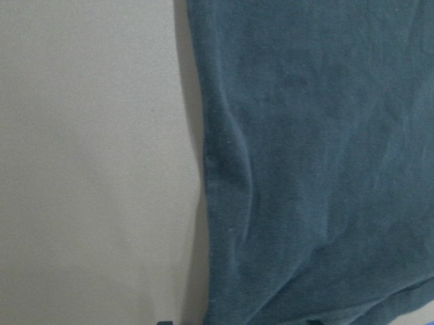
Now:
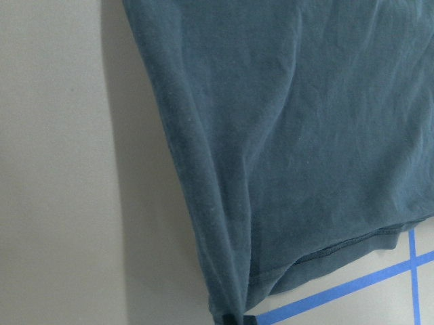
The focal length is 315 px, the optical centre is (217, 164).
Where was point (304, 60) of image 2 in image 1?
[390, 68]
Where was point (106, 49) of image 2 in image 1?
[186, 64]
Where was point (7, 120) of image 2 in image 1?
[88, 143]
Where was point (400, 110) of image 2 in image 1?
out of view
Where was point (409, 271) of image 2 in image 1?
out of view
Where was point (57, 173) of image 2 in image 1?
[138, 200]
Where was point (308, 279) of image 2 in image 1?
[397, 315]
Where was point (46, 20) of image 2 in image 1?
[127, 35]
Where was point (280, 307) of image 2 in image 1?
out of view
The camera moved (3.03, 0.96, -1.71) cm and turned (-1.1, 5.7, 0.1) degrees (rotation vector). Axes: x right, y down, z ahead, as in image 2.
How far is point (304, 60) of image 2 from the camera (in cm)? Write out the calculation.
In image 1: (390, 68)
Lens distortion: small
Without the rotation = (390, 68) rotated by (1.1, -5.7, -0.1) degrees = (352, 66)
Disparity in x = 352 - 304 = 48 px
Pixels from centre = 352 - 217 = 135 px
Depth = (focal length · move right - pixels from centre · move ahead) / disparity = (315 · 3.03 - 135 · (-1.71)) / 48 = (954.45 - (-230.85)) / 48 = 1185.3 / 48 = 24.7 cm
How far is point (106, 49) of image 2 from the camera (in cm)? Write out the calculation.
In image 1: (186, 64)
Lens distortion: small
Without the rotation = (186, 64) rotated by (1.1, -5.7, -0.1) degrees = (153, 56)
Disparity in x = 153 - 106 = 47 px
Pixels from centre = 153 - 217 = -64 px
Depth = (focal length · move right - pixels from centre · move ahead) / disparity = (315 · 3.03 - (-64) · (-1.71)) / 47 = (954.45 - 109.44) / 47 = 845.01 / 47 = 18.0 cm
